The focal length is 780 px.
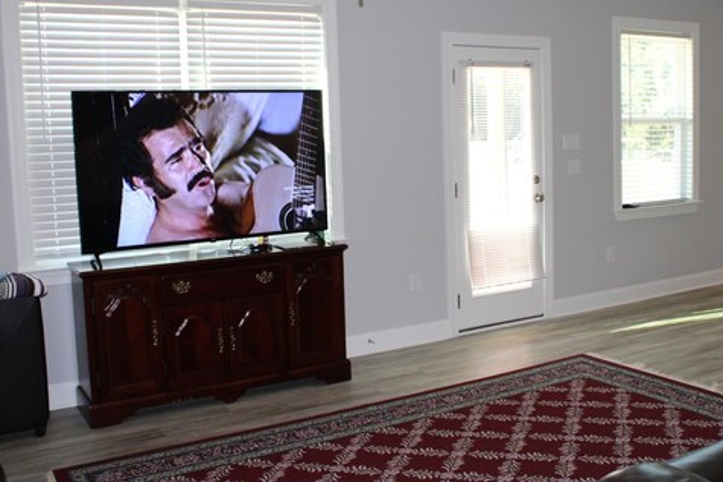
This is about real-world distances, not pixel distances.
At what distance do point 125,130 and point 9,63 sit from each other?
0.70 metres

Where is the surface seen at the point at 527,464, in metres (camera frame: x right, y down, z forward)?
(0.69, 0.93, 3.25)

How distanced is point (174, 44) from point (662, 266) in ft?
14.6

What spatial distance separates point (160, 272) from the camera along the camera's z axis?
13.1 ft

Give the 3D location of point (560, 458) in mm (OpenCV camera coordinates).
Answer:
(843, 919, 3296)

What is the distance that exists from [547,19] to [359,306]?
2.59m

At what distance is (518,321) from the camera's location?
5778mm

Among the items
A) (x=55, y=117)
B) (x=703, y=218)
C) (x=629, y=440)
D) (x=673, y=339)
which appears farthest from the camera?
(x=703, y=218)

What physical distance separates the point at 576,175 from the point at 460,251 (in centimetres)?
125

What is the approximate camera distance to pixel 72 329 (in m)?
4.32

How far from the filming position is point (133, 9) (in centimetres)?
432

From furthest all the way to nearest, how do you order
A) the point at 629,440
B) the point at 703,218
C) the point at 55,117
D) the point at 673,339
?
the point at 703,218 > the point at 673,339 > the point at 55,117 > the point at 629,440

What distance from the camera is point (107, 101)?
3964 mm

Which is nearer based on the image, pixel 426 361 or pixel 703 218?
pixel 426 361

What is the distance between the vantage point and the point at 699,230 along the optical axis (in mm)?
6843

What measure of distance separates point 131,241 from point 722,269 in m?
5.39

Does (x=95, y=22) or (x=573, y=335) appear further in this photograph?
(x=573, y=335)

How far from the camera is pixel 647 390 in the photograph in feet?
13.4

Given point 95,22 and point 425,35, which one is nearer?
point 95,22

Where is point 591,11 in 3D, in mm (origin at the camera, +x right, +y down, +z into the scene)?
(1791, -1791, 5963)

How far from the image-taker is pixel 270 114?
14.4 ft

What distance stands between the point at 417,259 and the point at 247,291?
1474 mm

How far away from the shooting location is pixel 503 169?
5607 millimetres
